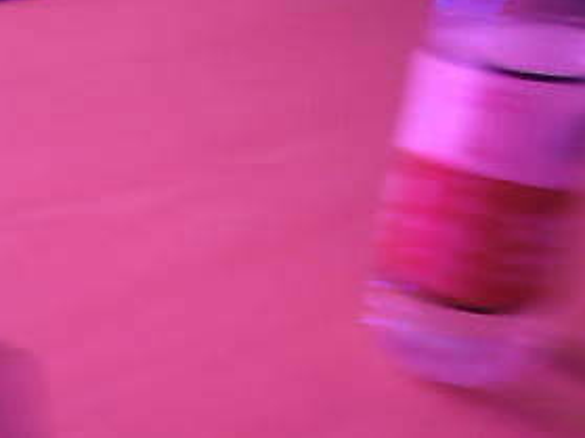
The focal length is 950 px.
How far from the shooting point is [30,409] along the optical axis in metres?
0.34

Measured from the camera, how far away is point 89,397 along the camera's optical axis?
354 millimetres

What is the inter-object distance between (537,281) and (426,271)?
39 mm

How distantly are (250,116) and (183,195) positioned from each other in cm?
12.6

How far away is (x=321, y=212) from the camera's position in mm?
512

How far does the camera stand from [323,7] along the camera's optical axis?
87.4 cm

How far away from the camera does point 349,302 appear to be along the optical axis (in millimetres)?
434

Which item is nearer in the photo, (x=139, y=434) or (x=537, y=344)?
(x=139, y=434)

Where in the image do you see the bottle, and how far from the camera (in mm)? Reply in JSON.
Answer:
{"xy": [508, 145], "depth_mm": 330}

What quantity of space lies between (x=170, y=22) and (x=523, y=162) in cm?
52.4

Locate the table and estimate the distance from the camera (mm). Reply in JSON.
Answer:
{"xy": [172, 204], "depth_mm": 505}

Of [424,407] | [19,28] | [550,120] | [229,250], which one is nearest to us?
[550,120]

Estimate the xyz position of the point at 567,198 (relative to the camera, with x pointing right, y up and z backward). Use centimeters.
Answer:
(9.3, 0.7, -34.3)

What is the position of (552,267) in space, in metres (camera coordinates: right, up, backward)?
(0.094, -0.018, -0.365)

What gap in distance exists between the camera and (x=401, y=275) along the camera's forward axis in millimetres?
374

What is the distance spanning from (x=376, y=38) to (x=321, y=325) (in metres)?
0.43

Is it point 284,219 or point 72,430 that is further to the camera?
point 284,219

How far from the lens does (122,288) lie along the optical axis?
426mm

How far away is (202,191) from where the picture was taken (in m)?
0.52
